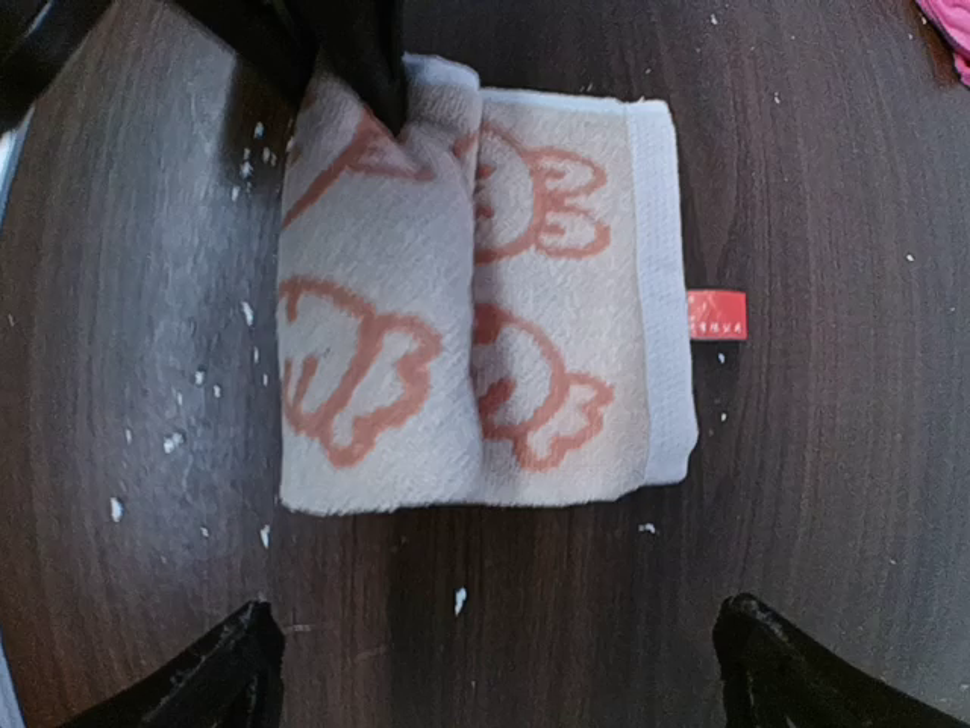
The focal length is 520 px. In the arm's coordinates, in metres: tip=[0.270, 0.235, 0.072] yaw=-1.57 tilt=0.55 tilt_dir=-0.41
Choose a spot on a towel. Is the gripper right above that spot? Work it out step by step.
Towel: at (506, 220)
Spot straight below the gripper: (452, 553)
Gap right in the picture ≈ 0.015 m
Gap up in the picture ≈ 0.100 m
Picture right, in the arm's axes = (cos(yaw), sin(yaw)) = (cos(-1.57), sin(-1.57)) = (0.001, -1.000)
Picture up, in the arm's axes = (-sin(yaw), cos(yaw)) = (1.000, 0.001)
Move = gap right · picture right + gap up · picture up = 0.015 · (0.001, -1.000) + 0.100 · (1.000, 0.001) = (0.100, -0.015) m
Target = tip + move = (0.270, 0.235) + (0.100, -0.015) = (0.370, 0.220) m
Length of the move = √(0.100² + (-0.015)²) = 0.101 m
Lined up (within 0.02 m)? 0.101 ≥ 0.02, so no
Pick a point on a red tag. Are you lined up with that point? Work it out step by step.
Red tag: at (716, 311)
Spot straight below the gripper: (452, 553)
Gap right in the picture ≈ 0.085 m
Gap up in the picture ≈ 0.075 m
Picture right, in the arm's axes = (cos(yaw), sin(yaw)) = (cos(-1.57), sin(-1.57)) = (0.001, -1.000)
Picture up, in the arm's axes = (-sin(yaw), cos(yaw)) = (1.000, 0.001)
Move = gap right · picture right + gap up · picture up = 0.085 · (0.001, -1.000) + 0.075 · (1.000, 0.001) = (0.075, -0.085) m
Target = tip + move = (0.270, 0.235) + (0.075, -0.085) = (0.345, 0.150) m
Length of the move = √(0.075² + (-0.085)²) = 0.113 m
Lined up (within 0.02 m)? 0.113 ≥ 0.02, so no
